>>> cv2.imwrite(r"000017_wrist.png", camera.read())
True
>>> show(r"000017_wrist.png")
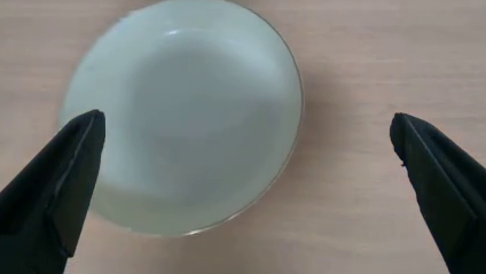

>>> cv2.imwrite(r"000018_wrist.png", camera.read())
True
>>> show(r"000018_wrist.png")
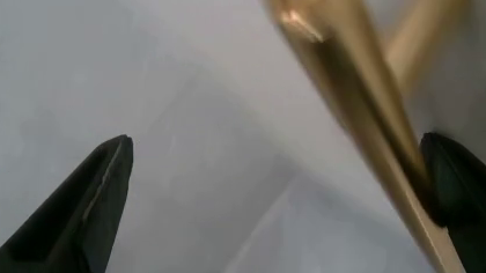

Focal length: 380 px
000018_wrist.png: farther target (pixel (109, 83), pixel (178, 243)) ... pixel (178, 243)
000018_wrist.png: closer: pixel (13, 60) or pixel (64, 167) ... pixel (13, 60)
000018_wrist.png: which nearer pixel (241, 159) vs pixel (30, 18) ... pixel (30, 18)
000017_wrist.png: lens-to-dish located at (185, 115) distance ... 23.6 centimetres
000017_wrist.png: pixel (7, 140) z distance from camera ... 24.7 centimetres
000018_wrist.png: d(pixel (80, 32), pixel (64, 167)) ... 19.1 centimetres
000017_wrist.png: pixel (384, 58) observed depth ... 23.5 centimetres
